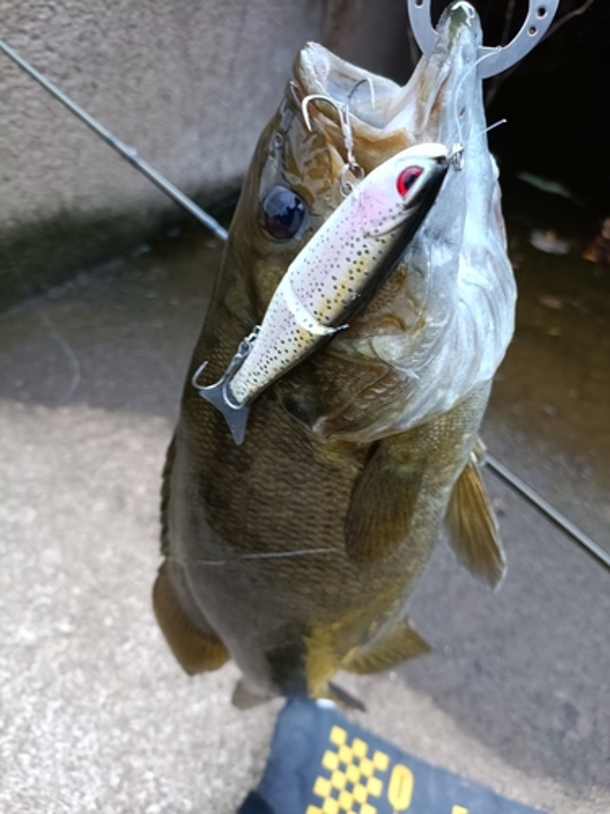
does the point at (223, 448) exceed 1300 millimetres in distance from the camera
No
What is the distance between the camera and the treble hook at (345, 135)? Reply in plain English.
381 millimetres from the camera.
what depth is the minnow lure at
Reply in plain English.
The minnow lure sits about 374 millimetres away.
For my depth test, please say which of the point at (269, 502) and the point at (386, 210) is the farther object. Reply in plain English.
The point at (269, 502), by depth.
